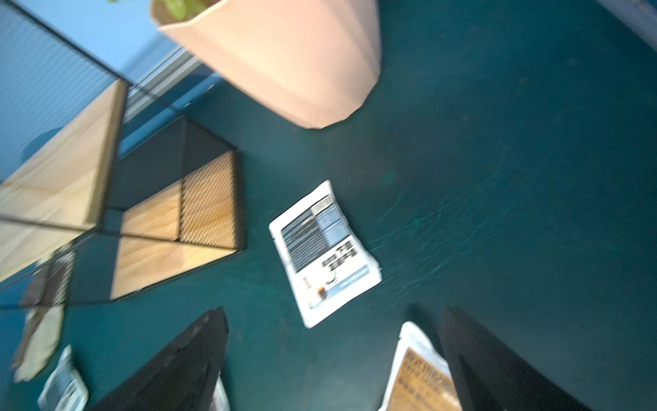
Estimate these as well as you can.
The wooden board at (x=65, y=201) lies roughly 283 mm from the fingertips.
